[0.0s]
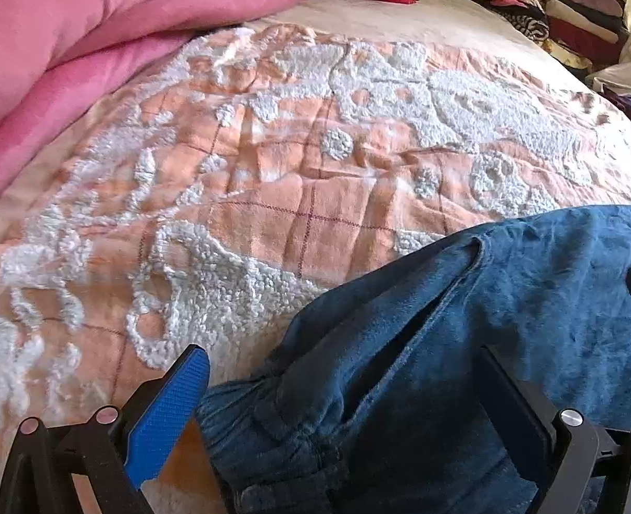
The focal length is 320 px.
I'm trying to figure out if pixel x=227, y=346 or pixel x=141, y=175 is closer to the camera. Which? pixel x=227, y=346
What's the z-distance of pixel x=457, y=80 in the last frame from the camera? 0.307 meters
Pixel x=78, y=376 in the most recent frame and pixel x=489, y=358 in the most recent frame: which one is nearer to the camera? pixel x=489, y=358 in the most recent frame
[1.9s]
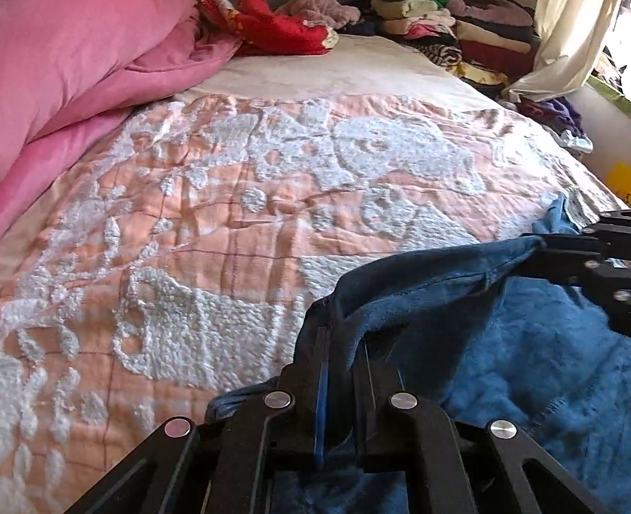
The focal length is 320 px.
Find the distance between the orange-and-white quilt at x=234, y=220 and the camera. 0.248 meters
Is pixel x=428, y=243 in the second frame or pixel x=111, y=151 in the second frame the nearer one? pixel x=428, y=243 in the second frame
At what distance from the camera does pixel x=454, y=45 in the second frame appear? 1.239 meters
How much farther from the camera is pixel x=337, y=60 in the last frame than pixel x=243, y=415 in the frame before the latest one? 0.683 meters
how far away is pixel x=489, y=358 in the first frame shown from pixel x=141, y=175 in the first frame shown 0.205 meters
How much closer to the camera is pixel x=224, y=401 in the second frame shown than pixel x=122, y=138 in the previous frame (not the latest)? 0.060 meters
